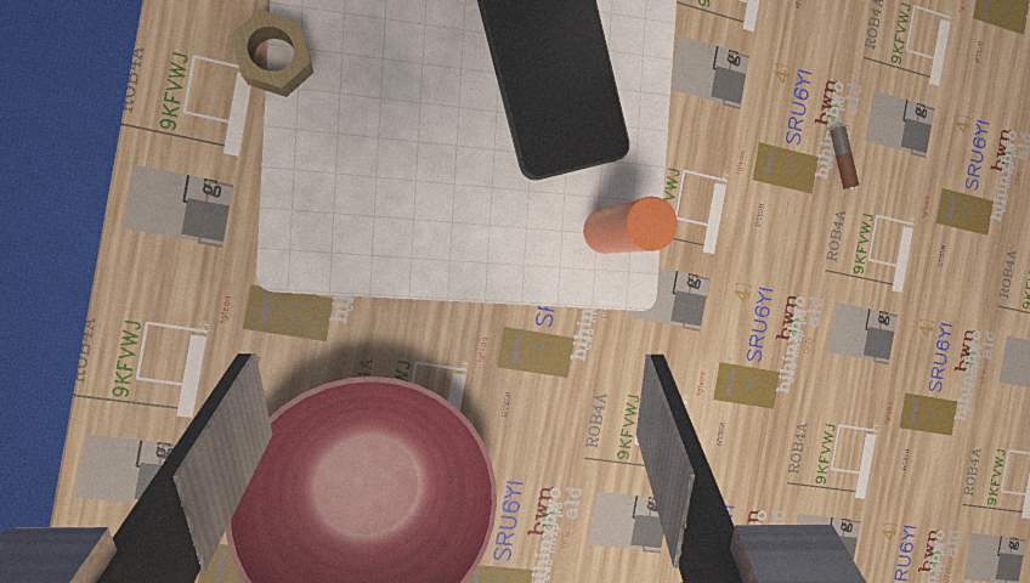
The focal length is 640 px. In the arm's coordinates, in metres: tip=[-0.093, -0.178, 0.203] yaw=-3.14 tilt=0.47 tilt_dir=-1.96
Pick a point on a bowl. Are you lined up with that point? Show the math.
Bowl: pixel (366, 490)
Spot straight below the gripper: (402, 308)
Gap right in the image ≈ -0.023 m
Gap up in the image ≈ -0.113 m
Image right, in the arm's axes = (cos(yaw), sin(yaw)) = (cos(-3.14), sin(-3.14)) = (-1.000, -0.002)
Image up, in the arm's axes = (-sin(yaw), cos(yaw)) = (0.002, -1.000)
Move = gap right * image right + gap up * image up = -0.023 * (-1.000, -0.002) + (-0.113) * (0.002, -1.000) = (0.023, 0.113) m
New position = tip + move = (-0.093, -0.178) + (0.023, 0.113) = (-0.070, -0.065) m
Distance to move = sqrt(0.023^2 + 0.113^2) = 0.115 m
Lined up (within 0.02 m)? 0.115 >= 0.02, so no
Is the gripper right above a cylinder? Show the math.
Cylinder: pixel (632, 226)
Spot straight below the gripper: (402, 308)
Gap right in the image ≈ 0.121 m
Gap up in the image ≈ 0.048 m
Image right, in the arm's axes = (cos(yaw), sin(yaw)) = (cos(-3.14), sin(-3.14)) = (-1.000, -0.002)
Image up, in the arm's axes = (-sin(yaw), cos(yaw)) = (0.002, -1.000)
Move = gap right * image right + gap up * image up = 0.121 * (-1.000, -0.002) + 0.048 * (0.002, -1.000) = (-0.121, -0.048) m
New position = tip + move = (-0.093, -0.178) + (-0.121, -0.048) = (-0.214, -0.226) m
Distance to move = sqrt((-0.121)^2 + (-0.048)^2) = 0.130 m
Lined up (within 0.02 m)? 0.130 >= 0.02, so no
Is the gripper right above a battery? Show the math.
Battery: pixel (844, 158)
Spot straight below the gripper: (402, 308)
Gap right in the image ≈ 0.309 m
Gap up in the image ≈ 0.104 m
Image right, in the arm's axes = (cos(yaw), sin(yaw)) = (cos(-3.14), sin(-3.14)) = (-1.000, -0.002)
Image up, in the arm's axes = (-sin(yaw), cos(yaw)) = (0.002, -1.000)
Move = gap right * image right + gap up * image up = 0.309 * (-1.000, -0.002) + 0.104 * (0.002, -1.000) = (-0.309, -0.105) m
New position = tip + move = (-0.093, -0.178) + (-0.309, -0.105) = (-0.402, -0.283) m
Distance to move = sqrt((-0.309)^2 + (-0.105)^2) = 0.326 m
Lined up (within 0.02 m)? 0.326 >= 0.02, so no
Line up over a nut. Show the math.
Nut: pixel (265, 32)
Spot straight below the gripper: (402, 308)
Gap right in the image ≈ -0.078 m
Gap up in the image ≈ 0.160 m
Image right, in the arm's axes = (cos(yaw), sin(yaw)) = (cos(-3.14), sin(-3.14)) = (-1.000, -0.002)
Image up, in the arm's axes = (-sin(yaw), cos(yaw)) = (0.002, -1.000)
Move = gap right * image right + gap up * image up = -0.078 * (-1.000, -0.002) + 0.160 * (0.002, -1.000) = (0.078, -0.160) m
New position = tip + move = (-0.093, -0.178) + (0.078, -0.160) = (-0.015, -0.338) m
Distance to move = sqrt(0.078^2 + (-0.160)^2) = 0.178 m
Lined up to begin with (within 0.02 m)? 0.178 >= 0.02, so no
